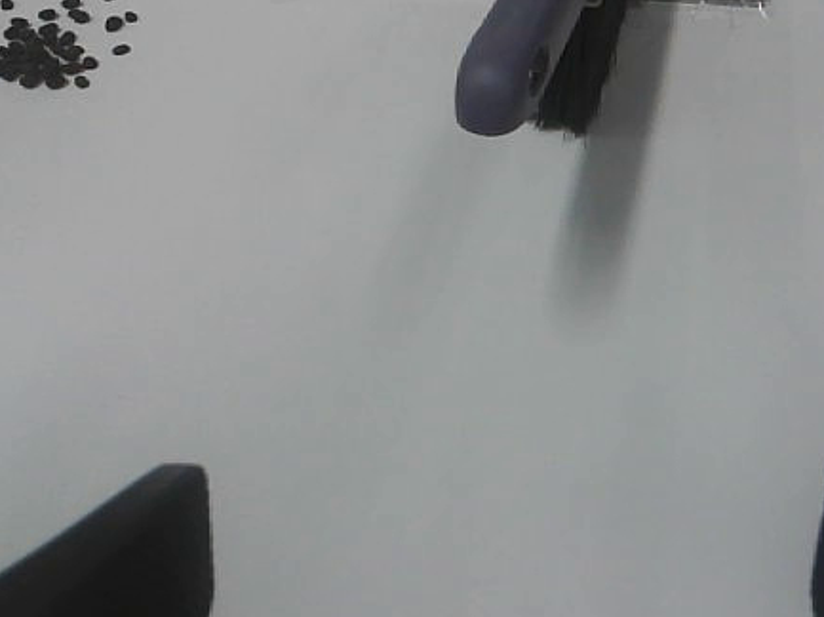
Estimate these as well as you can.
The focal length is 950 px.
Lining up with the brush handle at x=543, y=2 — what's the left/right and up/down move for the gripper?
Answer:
right: 16 mm / up: 44 mm
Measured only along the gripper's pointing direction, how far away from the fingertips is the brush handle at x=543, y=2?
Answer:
roughly 261 mm
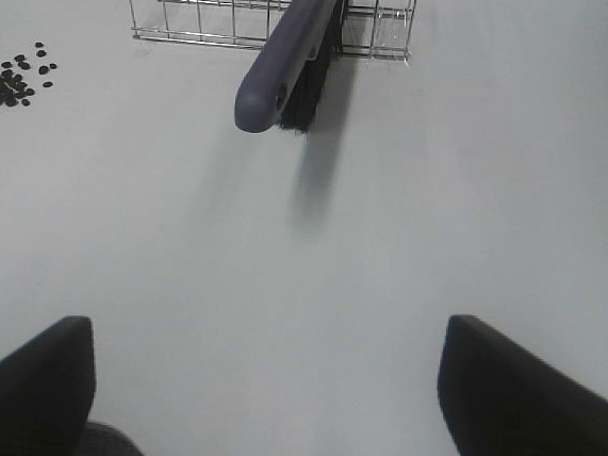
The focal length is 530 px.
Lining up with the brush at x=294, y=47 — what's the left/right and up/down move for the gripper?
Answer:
right: 24 mm / up: 49 mm
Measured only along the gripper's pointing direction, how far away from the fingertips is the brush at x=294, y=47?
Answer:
roughly 275 mm
